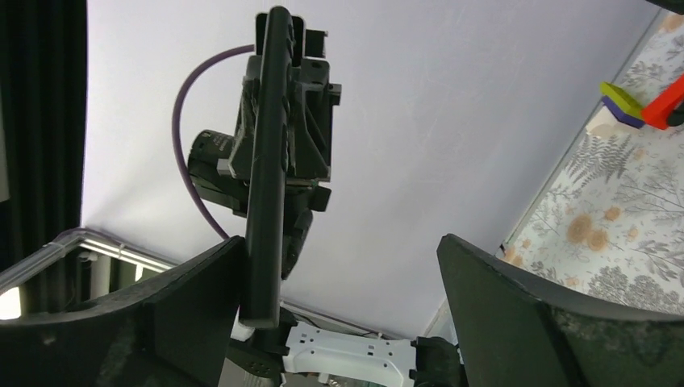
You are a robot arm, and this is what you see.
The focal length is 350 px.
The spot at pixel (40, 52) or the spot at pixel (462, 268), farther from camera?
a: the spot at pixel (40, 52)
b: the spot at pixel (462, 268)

a

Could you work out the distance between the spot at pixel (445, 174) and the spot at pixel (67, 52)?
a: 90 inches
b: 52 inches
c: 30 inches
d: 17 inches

a

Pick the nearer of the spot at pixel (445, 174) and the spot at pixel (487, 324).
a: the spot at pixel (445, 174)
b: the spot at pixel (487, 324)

b

